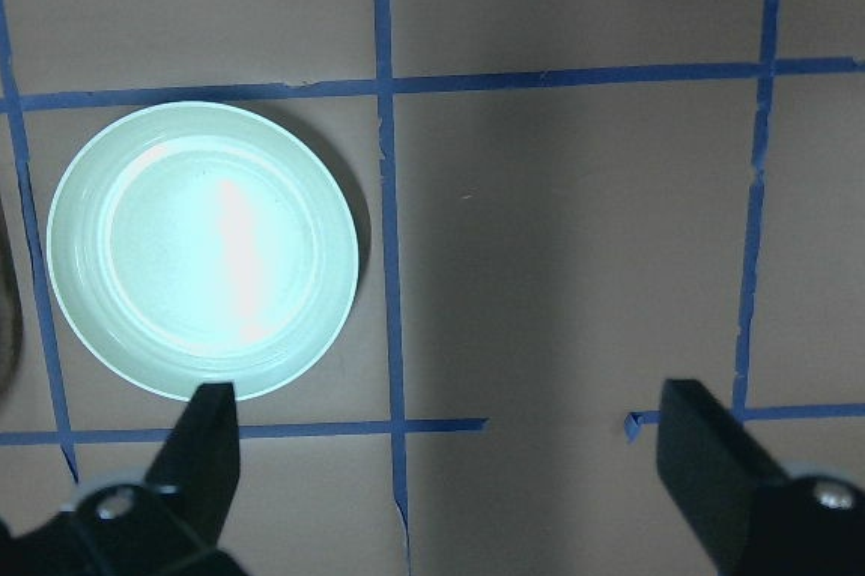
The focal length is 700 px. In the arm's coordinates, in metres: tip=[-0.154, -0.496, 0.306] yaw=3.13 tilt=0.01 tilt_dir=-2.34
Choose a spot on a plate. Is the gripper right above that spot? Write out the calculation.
Plate: pixel (200, 242)
Spot straight below the gripper: (421, 197)
Offset right in the image ≈ -0.145 m
Offset up in the image ≈ -0.027 m
Image right, in the arm's axes = (cos(yaw), sin(yaw)) = (cos(3.13), sin(3.13)) = (-1.000, 0.012)
Image up, in the arm's axes = (-sin(yaw), cos(yaw)) = (-0.012, -1.000)
Move = offset right × image right + offset up × image up = -0.145 × (-1.000, 0.012) + (-0.027) × (-0.012, -1.000) = (0.145, 0.025) m
Target = tip + move = (-0.154, -0.496) + (0.145, 0.025) = (-0.009, -0.471) m
Distance to move = √(0.145² + 0.025²) = 0.147 m
Lined up (within 0.02 m)? 0.147 ≥ 0.02, so no
